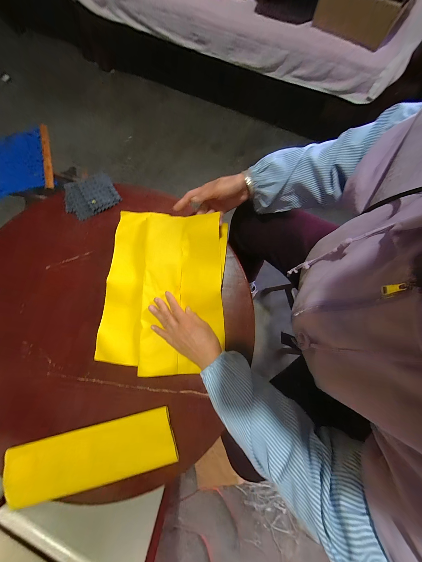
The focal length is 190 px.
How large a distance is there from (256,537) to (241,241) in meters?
1.239

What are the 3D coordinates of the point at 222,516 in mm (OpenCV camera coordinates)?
(50, 1028, 809)

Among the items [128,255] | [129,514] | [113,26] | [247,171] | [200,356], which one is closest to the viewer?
[200,356]

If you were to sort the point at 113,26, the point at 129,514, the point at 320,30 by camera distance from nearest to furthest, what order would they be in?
1. the point at 129,514
2. the point at 320,30
3. the point at 113,26

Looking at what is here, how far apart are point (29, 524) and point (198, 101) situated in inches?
75.66

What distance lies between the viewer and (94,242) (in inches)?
19.15

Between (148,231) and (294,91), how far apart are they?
107.2cm

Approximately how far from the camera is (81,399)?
42.3 cm

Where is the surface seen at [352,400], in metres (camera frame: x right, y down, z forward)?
(0.156, 0.132, 0.205)

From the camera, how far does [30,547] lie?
0.375 meters

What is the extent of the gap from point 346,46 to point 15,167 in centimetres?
145.8

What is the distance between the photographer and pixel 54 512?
433mm

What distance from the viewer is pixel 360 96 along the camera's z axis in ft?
2.678

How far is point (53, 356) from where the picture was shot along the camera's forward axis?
439mm

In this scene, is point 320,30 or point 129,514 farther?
point 320,30

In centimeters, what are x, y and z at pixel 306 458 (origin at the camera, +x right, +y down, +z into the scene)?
(12.6, 23.4, 24.4)

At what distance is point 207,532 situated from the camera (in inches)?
31.65

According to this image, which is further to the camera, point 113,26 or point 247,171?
point 113,26

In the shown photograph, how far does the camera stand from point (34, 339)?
44.7 cm

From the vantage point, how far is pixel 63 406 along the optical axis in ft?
1.395

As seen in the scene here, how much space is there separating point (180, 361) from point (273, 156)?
46.0cm

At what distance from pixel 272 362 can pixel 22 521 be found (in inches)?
34.05

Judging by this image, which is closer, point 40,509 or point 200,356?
point 200,356
